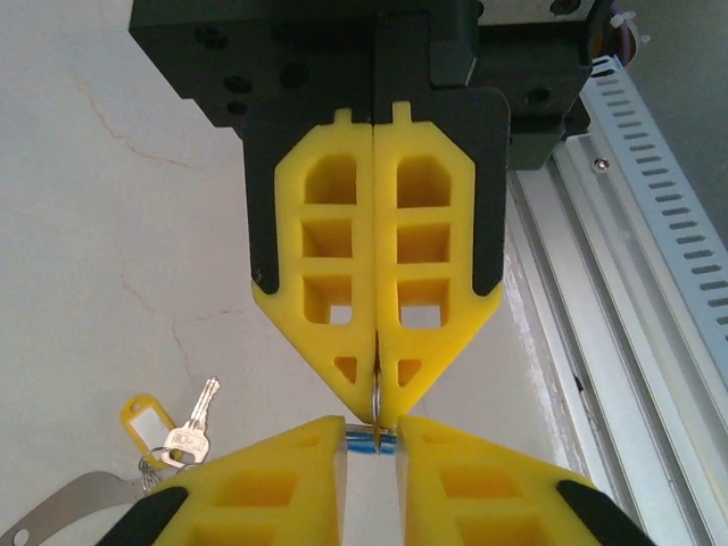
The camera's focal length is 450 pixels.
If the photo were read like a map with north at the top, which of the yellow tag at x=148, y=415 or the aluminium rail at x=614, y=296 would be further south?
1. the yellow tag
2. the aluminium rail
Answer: 1. the yellow tag
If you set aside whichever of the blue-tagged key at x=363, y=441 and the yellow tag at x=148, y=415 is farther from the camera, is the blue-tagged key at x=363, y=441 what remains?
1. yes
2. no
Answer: 1. yes
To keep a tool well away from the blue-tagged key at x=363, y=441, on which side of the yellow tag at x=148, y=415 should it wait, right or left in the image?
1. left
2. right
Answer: 1. left
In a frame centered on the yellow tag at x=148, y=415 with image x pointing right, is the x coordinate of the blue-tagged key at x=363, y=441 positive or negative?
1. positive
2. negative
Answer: 1. positive
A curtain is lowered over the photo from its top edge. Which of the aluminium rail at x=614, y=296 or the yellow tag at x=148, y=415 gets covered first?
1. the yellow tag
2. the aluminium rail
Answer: 2. the aluminium rail
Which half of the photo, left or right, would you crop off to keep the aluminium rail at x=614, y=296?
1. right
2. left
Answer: 2. left
